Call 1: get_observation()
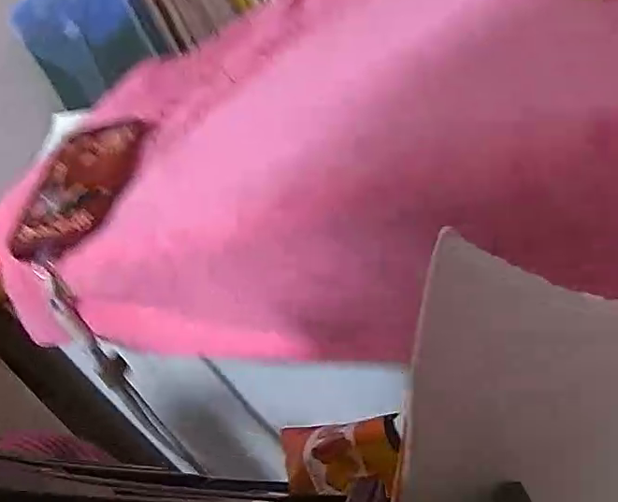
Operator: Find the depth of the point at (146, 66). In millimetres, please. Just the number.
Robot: 671
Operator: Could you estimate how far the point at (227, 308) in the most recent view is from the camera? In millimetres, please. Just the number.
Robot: 347
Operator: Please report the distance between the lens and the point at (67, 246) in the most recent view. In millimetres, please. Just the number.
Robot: 475
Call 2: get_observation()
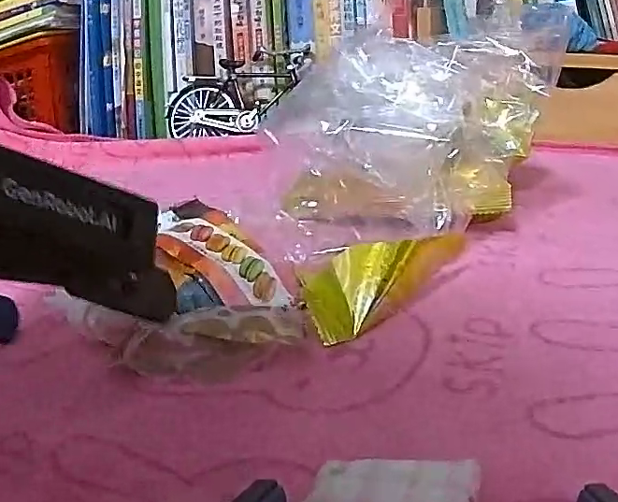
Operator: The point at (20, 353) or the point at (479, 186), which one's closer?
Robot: point at (20, 353)
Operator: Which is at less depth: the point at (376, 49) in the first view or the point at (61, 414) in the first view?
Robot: point at (376, 49) in the first view
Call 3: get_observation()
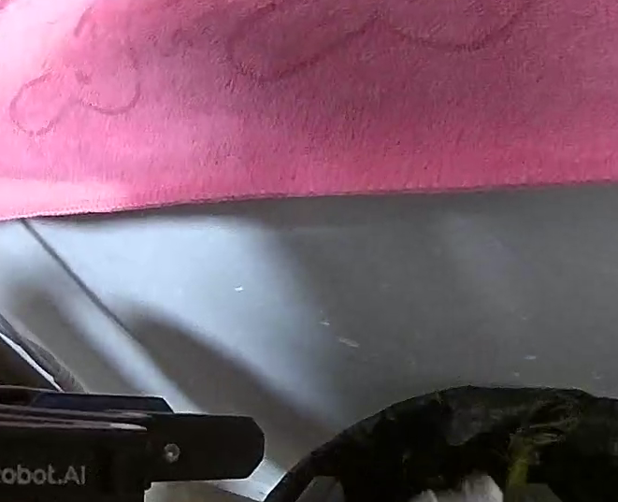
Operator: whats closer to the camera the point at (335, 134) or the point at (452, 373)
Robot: point at (335, 134)
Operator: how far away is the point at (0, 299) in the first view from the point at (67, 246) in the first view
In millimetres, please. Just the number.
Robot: 356
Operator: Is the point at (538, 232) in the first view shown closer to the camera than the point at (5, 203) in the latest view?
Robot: yes
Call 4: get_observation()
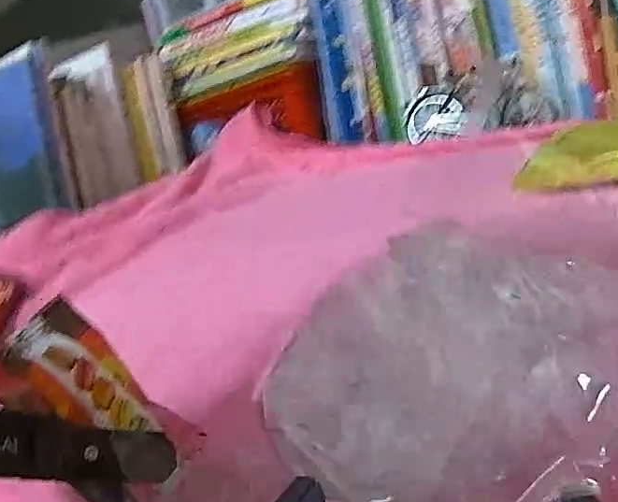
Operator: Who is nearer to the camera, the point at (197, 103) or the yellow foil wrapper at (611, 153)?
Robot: yellow foil wrapper at (611, 153)
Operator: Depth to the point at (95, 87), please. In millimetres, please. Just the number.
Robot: 844
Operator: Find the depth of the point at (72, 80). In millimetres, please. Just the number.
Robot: 805
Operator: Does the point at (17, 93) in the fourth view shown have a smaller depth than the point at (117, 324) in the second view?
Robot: no
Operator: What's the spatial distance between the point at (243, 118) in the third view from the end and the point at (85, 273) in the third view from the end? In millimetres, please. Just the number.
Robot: 487
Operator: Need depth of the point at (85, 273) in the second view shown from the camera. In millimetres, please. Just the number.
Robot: 181
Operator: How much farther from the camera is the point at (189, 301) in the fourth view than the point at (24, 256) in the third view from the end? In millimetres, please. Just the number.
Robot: 323
